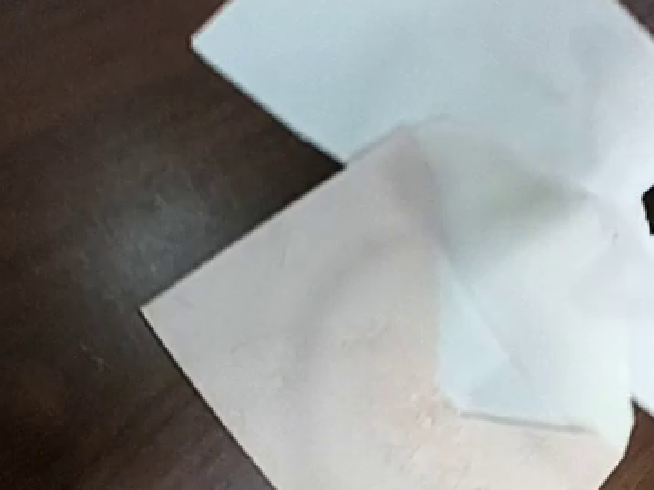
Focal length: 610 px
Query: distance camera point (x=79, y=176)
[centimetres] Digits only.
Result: 17.4
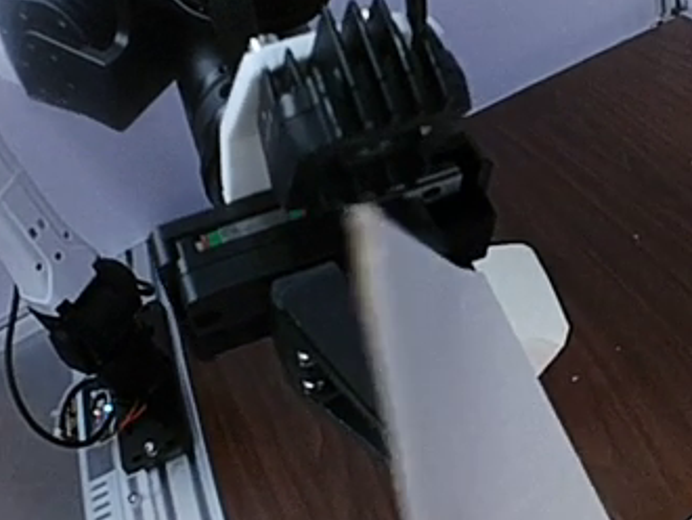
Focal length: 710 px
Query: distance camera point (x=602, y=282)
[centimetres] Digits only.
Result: 56.1
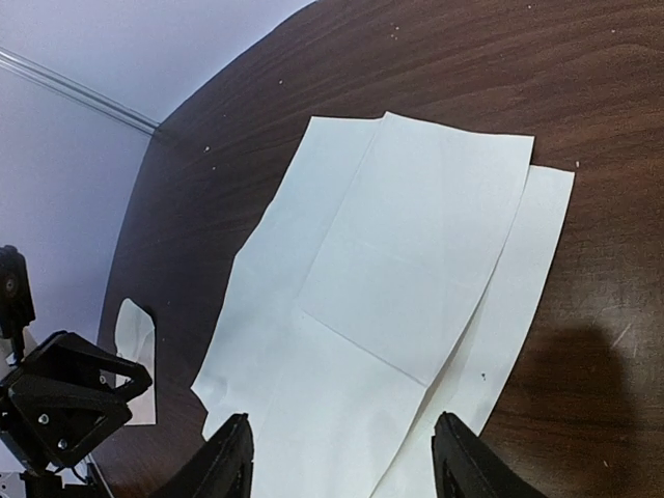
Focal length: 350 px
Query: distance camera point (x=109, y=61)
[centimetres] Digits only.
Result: 51.6
